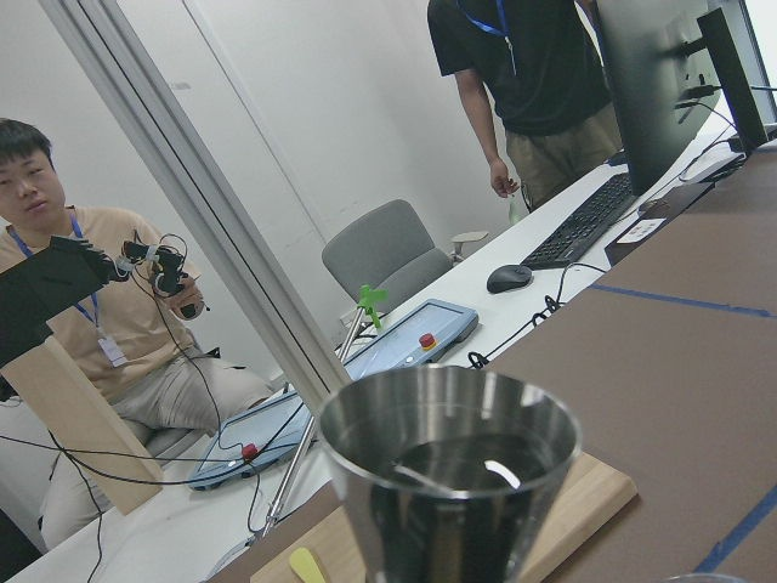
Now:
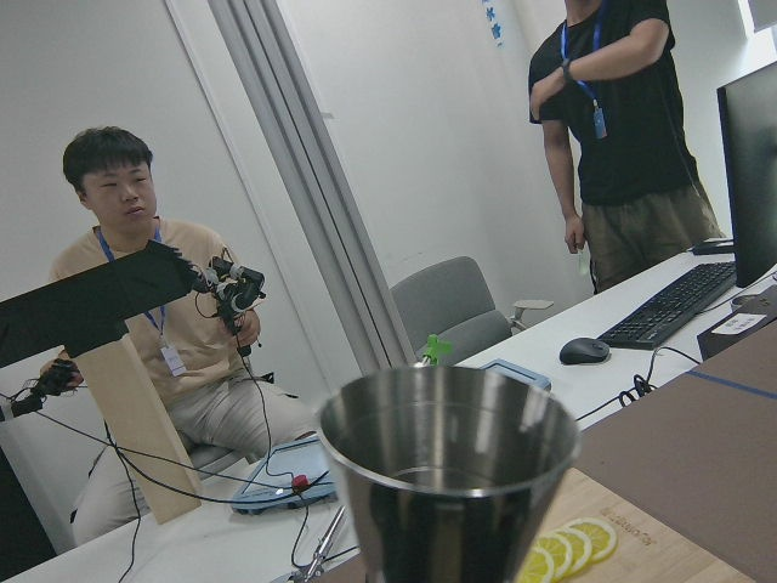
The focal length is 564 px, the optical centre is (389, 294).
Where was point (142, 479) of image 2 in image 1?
[98, 476]
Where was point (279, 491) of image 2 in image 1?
[232, 463]
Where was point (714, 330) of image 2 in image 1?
[619, 240]
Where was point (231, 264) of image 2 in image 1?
[146, 247]
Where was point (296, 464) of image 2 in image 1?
[246, 434]
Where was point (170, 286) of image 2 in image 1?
[84, 280]
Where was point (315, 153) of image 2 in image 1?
[171, 131]
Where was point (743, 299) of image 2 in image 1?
[647, 205]
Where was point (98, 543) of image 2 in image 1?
[68, 543]
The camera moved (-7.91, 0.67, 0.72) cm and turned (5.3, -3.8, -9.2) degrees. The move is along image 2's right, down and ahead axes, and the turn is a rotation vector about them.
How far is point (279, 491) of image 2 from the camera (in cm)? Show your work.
Match in image 1: (232, 463)
Lens distortion: small
Without the rotation = (232, 463) rotated by (-5.3, 3.8, 9.2) degrees = (238, 493)
Disparity in x = 238 - 279 = -41 px
Pixels from centre = 238 - 389 = -151 px
Depth = (focal length × move right - pixels from centre × move ahead) / disparity = (564 × (-7.91) - (-151) × 0.72) / (-41) = (-4461.24 - (-108.72)) / (-41) = -4352.52 / (-41) = 106.2 cm
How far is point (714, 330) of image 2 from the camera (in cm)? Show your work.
Match in image 1: (619, 240)
Lens distortion: small
Without the rotation = (619, 240) rotated by (-5.3, 3.8, 9.2) degrees = (665, 333)
Disparity in x = 665 - 714 = -49 px
Pixels from centre = 665 - 389 = 276 px
Depth = (focal length × move right - pixels from centre × move ahead) / disparity = (564 × (-7.91) - 276 × 0.72) / (-49) = (-4461.24 - 198.72) / (-49) = -4659.96 / (-49) = 95.1 cm
